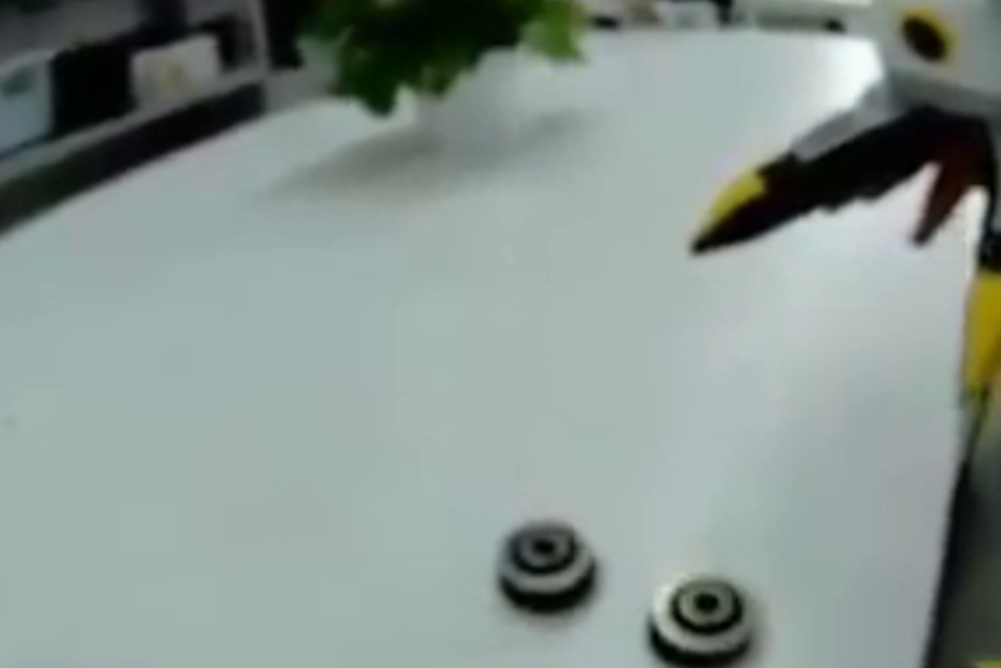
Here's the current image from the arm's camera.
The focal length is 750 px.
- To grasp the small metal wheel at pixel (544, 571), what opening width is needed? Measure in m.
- 0.040 metres
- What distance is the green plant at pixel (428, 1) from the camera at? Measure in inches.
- 30.4 inches
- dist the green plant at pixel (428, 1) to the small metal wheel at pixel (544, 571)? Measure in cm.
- 68.6 centimetres
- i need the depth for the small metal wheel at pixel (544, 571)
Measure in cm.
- 30.2 centimetres
